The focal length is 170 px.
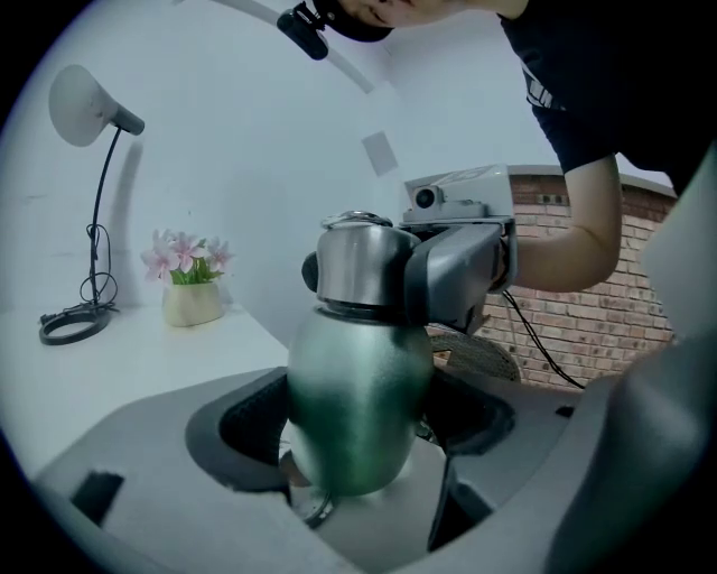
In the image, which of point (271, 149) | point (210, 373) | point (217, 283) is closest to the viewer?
point (210, 373)

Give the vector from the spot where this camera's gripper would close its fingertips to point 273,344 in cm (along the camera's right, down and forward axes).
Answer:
(-14.2, 3.9, 13.2)

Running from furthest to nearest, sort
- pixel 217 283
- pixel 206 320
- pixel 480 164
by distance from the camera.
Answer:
pixel 480 164
pixel 217 283
pixel 206 320

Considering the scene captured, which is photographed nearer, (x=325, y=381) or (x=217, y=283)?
(x=325, y=381)

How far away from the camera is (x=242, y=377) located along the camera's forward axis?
0.231 feet

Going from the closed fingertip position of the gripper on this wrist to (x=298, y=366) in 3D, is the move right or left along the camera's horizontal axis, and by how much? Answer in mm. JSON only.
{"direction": "left", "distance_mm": 38}

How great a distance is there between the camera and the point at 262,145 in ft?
1.433

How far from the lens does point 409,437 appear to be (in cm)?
7.6

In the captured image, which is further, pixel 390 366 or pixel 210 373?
pixel 210 373

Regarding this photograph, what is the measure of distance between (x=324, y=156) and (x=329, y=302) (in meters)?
0.814

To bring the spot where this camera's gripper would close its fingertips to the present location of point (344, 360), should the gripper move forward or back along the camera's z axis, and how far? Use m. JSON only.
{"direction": "back", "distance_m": 0.041}

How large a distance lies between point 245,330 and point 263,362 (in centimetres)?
12.6

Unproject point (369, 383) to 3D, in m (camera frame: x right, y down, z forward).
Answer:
(0.004, 0.043, 0.067)

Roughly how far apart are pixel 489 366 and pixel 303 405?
0.574 metres

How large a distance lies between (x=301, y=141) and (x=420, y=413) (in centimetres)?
84.7

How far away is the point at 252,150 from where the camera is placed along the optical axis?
0.418 meters

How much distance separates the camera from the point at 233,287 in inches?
17.70

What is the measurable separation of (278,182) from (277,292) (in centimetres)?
39.2

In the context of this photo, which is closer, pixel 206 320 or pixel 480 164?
pixel 206 320

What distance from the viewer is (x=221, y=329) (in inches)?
10.26

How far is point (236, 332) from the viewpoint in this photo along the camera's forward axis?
10.27 inches

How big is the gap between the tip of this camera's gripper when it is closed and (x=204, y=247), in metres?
0.349

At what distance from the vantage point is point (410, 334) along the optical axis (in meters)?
0.076

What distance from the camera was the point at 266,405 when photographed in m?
0.066

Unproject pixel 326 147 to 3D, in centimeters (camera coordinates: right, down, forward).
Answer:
(-14.6, -62.9, 63.3)

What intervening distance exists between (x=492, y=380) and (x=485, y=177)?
0.142m

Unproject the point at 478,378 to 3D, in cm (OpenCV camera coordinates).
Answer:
(6.2, 4.8, 7.0)
